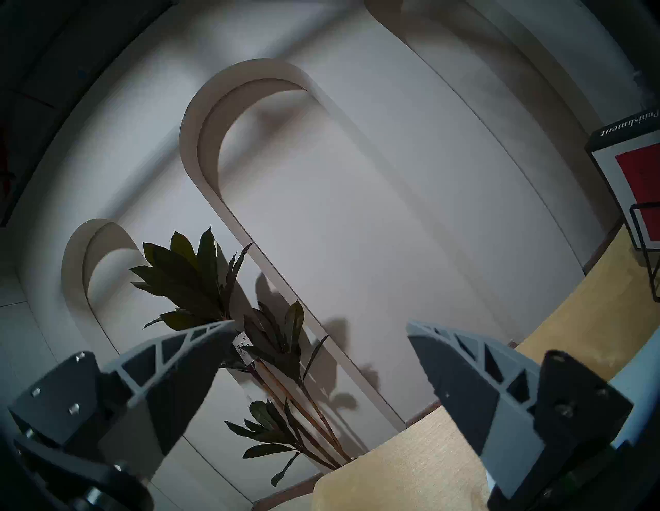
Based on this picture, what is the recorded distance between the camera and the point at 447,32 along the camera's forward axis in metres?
1.27

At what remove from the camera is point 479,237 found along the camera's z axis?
1.12 metres

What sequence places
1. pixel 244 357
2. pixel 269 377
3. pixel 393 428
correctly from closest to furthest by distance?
pixel 244 357, pixel 269 377, pixel 393 428

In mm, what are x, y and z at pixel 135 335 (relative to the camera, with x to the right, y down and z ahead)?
(-1238, 535, 1479)

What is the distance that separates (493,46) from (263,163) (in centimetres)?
161.1

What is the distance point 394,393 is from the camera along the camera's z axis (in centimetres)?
138.2

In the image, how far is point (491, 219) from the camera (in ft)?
3.66

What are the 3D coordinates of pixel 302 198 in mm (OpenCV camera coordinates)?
(-121, -306, 1384)

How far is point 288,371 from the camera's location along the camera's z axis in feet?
3.44

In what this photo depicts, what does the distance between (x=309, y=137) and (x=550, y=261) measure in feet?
4.66

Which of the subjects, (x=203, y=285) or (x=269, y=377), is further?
(x=269, y=377)

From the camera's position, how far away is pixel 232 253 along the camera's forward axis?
4.012ft

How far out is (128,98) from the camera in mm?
1259

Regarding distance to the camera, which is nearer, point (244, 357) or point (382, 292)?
point (244, 357)

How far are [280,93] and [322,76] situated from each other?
0.32 metres

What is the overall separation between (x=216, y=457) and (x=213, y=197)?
1694mm

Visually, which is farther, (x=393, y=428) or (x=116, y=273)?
(x=116, y=273)

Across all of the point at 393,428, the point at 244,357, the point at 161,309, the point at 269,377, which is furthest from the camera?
the point at 161,309

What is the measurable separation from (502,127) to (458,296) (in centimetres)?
99.6

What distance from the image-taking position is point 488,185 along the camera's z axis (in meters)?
1.11

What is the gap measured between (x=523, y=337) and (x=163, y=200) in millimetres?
2002

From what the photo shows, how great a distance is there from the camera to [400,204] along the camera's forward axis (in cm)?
133.4

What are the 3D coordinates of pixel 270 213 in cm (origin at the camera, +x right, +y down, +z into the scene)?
(-30.6, -22.7, 140.4)
